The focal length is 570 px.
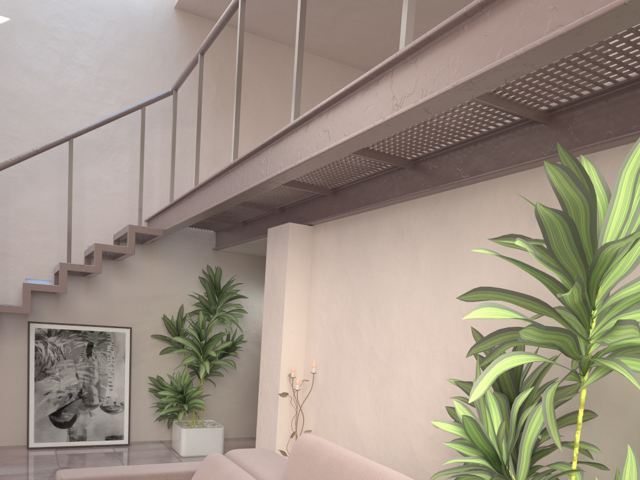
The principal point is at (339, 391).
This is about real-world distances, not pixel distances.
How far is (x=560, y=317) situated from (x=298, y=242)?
282 centimetres

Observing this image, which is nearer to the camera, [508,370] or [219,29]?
[508,370]

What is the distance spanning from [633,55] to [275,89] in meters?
5.12

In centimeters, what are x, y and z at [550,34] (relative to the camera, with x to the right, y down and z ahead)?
(48, -81, 128)

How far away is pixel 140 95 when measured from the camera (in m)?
5.44

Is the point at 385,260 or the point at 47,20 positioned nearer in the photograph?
the point at 385,260

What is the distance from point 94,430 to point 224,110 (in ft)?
11.5

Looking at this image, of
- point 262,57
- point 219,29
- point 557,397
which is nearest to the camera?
point 557,397

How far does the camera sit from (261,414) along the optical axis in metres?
4.33

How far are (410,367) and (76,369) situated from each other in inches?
147

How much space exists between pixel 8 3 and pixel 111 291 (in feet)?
8.25

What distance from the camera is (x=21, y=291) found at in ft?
17.0

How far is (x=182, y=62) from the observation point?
18.3ft

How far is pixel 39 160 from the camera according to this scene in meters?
5.11

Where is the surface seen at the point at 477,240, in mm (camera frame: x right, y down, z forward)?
(620, -676, 2547)

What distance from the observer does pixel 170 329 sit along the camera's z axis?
18.6 feet

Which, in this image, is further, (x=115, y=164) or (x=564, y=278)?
(x=115, y=164)

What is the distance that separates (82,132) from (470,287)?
3.56 m

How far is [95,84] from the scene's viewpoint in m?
5.24

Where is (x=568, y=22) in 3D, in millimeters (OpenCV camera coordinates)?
(518, -834, 1279)

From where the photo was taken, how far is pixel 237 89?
3.29 meters

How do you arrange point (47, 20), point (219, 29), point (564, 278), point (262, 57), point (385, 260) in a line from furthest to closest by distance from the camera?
point (262, 57) → point (47, 20) → point (219, 29) → point (385, 260) → point (564, 278)

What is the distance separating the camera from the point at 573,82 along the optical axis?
6.30 ft
